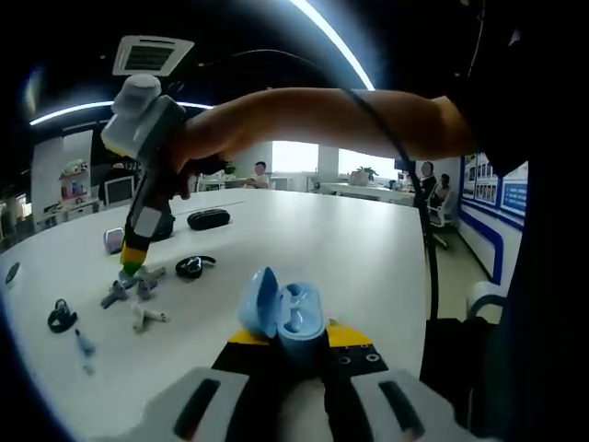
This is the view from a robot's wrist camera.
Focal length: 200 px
<question>Which one is closer up, the spot at (461, 283) or the black oval case @ (209, 219)?</question>
<answer>the black oval case @ (209, 219)</answer>
<question>Looking at this photo, what's the depth of the spot at (154, 146)? Use centimeters.</question>
<answer>11.6cm</answer>
<question>Could you check which is nearer to the camera, the light blue earbud case @ (283, 316) or the spot at (330, 313)?</question>
<answer>the light blue earbud case @ (283, 316)</answer>
<question>Distance of the spot at (309, 375) from the lens? Use centimeters.</question>
<answer>8.6cm</answer>
<question>how far the spot at (461, 283) from the black oval case @ (209, 219)
Use centimeters.</question>
<answer>205.1cm</answer>
<question>Looking from the camera, how much further away is the spot at (155, 248) than the spot at (348, 145)? Use centimeters.</question>
<answer>5.8cm</answer>
